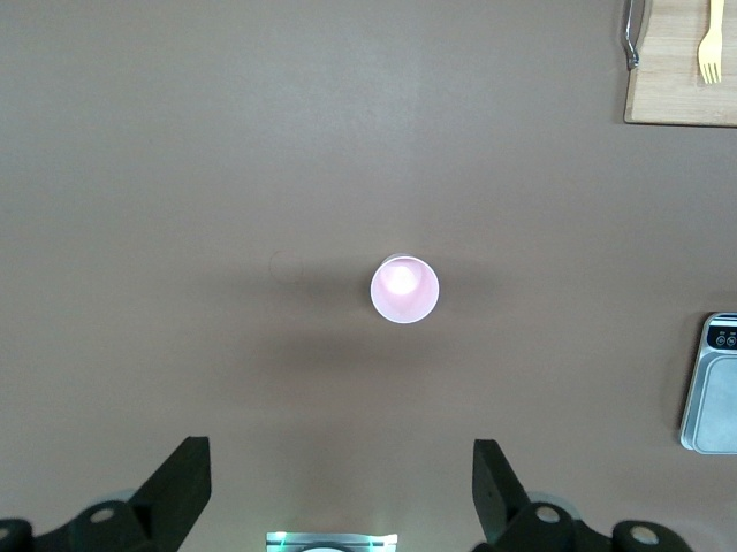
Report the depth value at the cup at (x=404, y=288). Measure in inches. Roughly 22.0 in.
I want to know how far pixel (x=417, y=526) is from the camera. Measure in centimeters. Roughly 66.8 cm.
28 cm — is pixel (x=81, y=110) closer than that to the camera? No.
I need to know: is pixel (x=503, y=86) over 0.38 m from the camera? Yes.
